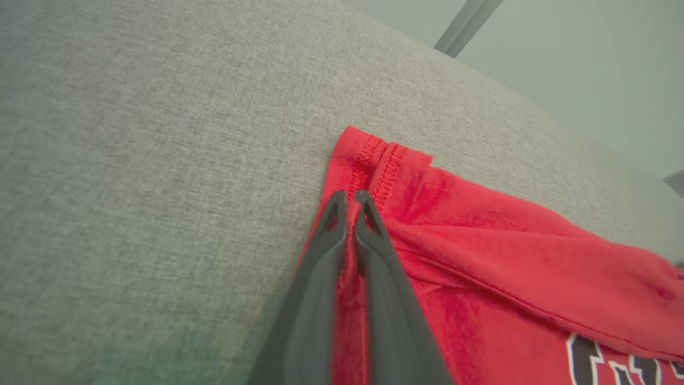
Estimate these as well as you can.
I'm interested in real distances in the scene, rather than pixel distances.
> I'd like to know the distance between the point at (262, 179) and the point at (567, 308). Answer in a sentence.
In the real scene, the point at (262, 179) and the point at (567, 308) are separated by 160 mm, point to point.
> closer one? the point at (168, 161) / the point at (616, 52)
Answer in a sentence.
The point at (168, 161) and the point at (616, 52) differ in depth, and the closer of them is the point at (168, 161).
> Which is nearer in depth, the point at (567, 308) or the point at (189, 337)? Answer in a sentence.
In this photo, of the point at (567, 308) and the point at (189, 337), the one closer to the camera is the point at (189, 337).
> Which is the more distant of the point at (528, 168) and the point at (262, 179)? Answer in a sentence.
Between the point at (528, 168) and the point at (262, 179), the more distant from the lens is the point at (528, 168).
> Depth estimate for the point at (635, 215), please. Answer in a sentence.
Relative to the camera, the point at (635, 215) sits at a depth of 248 mm.
